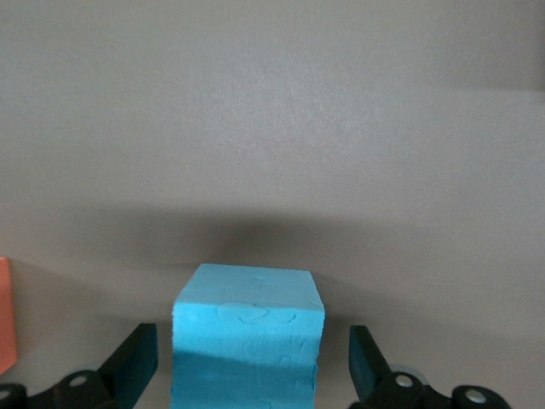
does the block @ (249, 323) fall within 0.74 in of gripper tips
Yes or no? No
